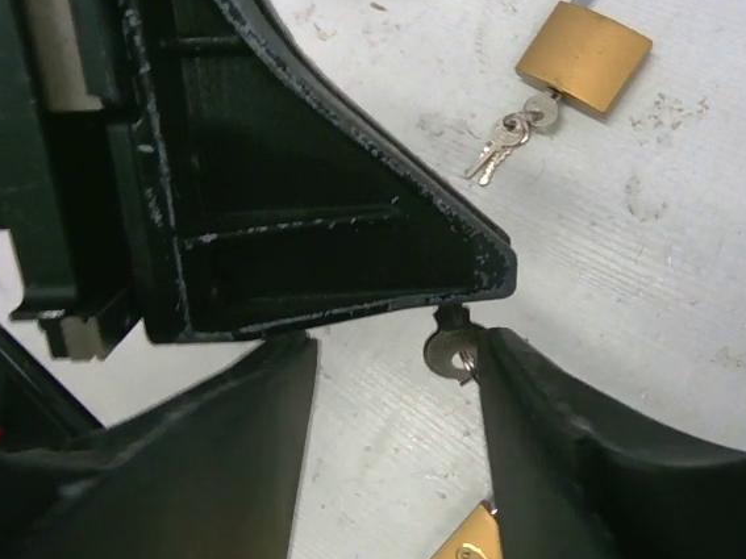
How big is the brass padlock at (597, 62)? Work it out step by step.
True size ≈ 5.6 cm
Endpoints: (539, 33), (629, 79)
Apparent size = sqrt((629 - 539)^2 + (79 - 33)^2) = 101 px
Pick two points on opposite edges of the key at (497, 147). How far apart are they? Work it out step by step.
True size ≈ 4.6 cm
Endpoints: (470, 178), (526, 117)
Apparent size = sqrt((526 - 470)^2 + (178 - 117)^2) = 83 px
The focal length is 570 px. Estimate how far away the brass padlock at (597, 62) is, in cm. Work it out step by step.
Distance from the camera = focal length * true size / apparent size = 570 * 5.6 / 101 = 31.6 cm
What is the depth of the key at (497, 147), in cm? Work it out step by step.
Distance from the camera = focal length * true size / apparent size = 570 * 4.6 / 83 = 31.6 cm
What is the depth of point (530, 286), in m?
0.312
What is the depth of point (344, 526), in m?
0.332
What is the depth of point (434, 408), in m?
0.322
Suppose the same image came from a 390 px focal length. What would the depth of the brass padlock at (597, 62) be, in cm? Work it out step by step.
Distance from the camera = focal length * true size / apparent size = 390 * 5.6 / 101 = 21.6 cm
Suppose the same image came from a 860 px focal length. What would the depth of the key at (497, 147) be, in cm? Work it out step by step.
Distance from the camera = focal length * true size / apparent size = 860 * 4.6 / 83 = 47.7 cm
